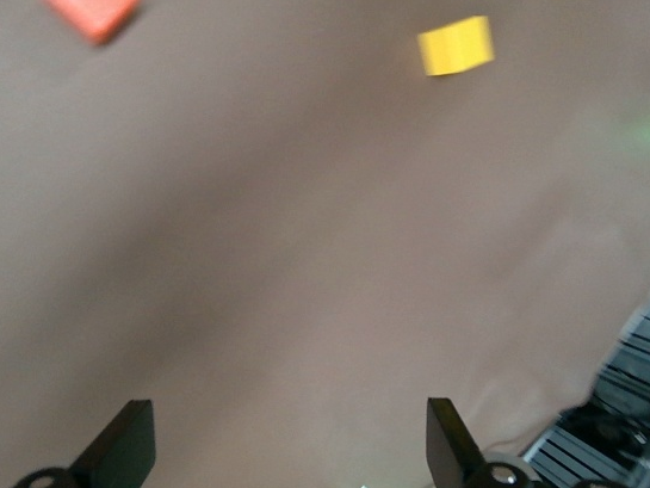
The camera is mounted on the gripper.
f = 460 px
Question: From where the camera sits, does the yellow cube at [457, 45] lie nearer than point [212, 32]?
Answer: no

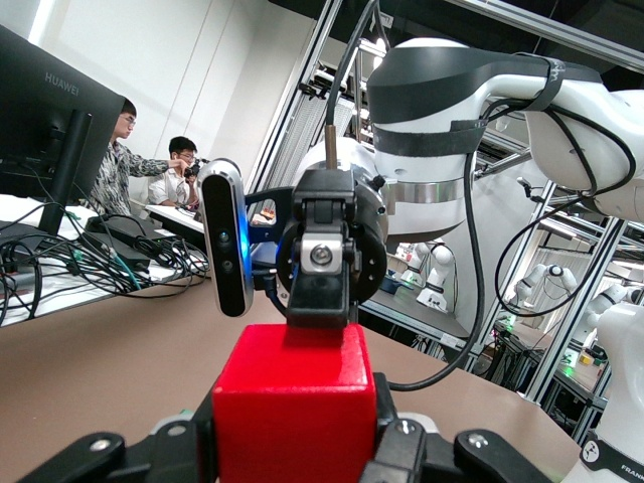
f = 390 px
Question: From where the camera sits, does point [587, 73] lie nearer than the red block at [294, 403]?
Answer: no

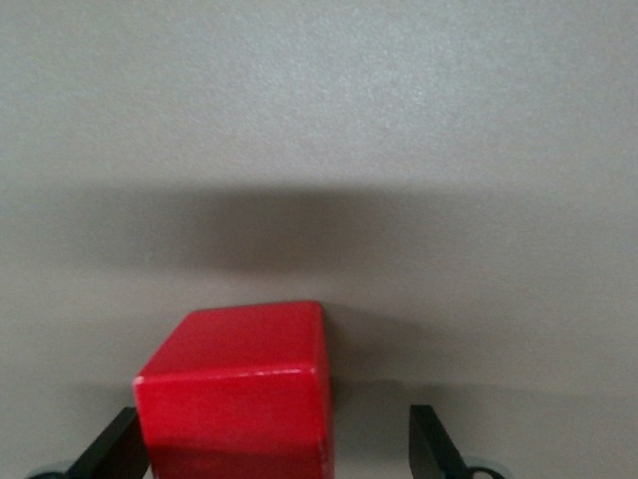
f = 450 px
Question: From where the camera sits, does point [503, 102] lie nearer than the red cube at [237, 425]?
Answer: no

